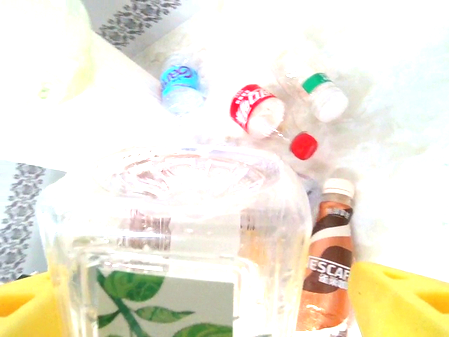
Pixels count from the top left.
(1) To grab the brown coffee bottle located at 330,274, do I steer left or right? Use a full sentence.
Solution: The brown coffee bottle located at 330,274 lies to the gripper's right.
